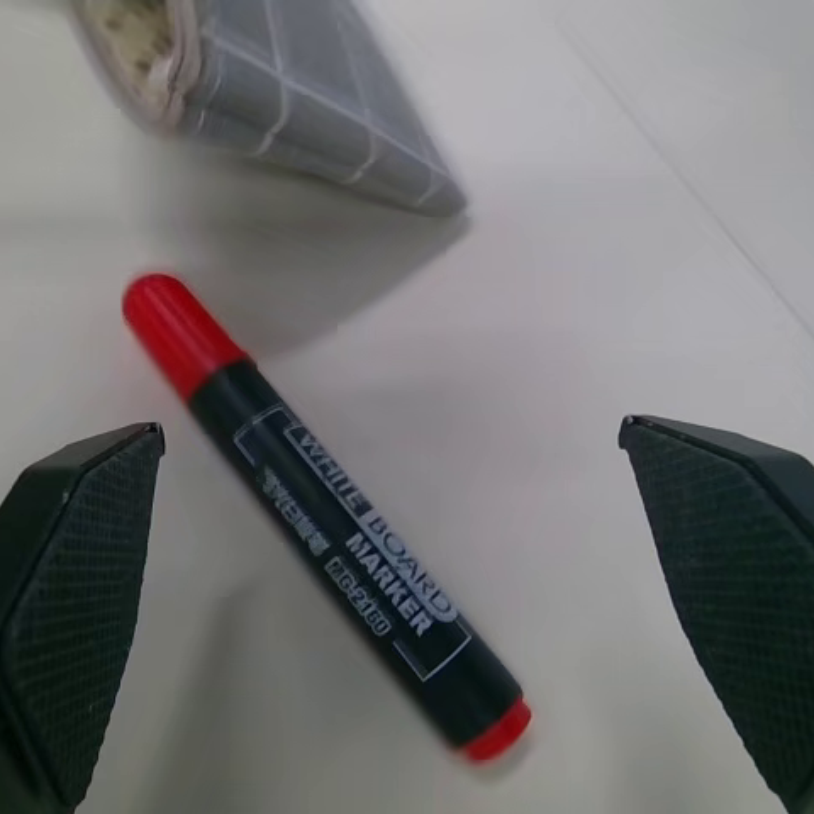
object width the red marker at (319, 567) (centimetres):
1.7
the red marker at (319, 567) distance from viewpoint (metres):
0.132
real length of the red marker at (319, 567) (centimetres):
12.3
